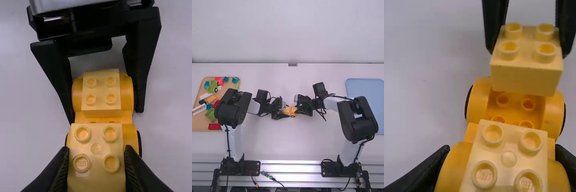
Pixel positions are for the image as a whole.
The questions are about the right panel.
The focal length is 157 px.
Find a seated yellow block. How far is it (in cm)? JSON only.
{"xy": [508, 157], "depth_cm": 6.3}
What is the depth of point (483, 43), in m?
0.18
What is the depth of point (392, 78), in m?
0.14
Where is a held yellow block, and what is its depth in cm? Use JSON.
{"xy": [525, 78], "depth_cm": 7.3}
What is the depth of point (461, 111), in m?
0.12
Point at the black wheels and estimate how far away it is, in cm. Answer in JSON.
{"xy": [564, 121], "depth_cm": 9.6}
